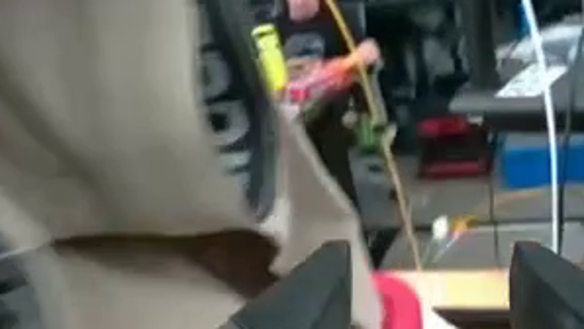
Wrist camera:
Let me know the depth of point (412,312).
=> 15 in.
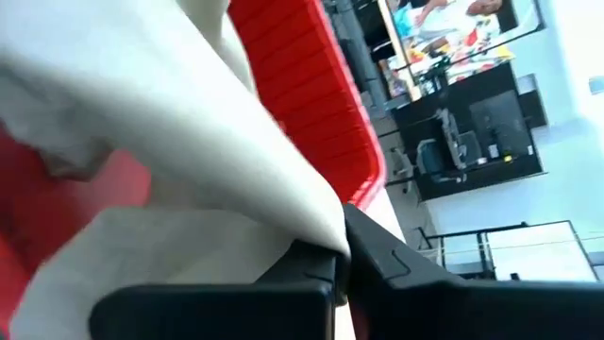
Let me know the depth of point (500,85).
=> 104 in.
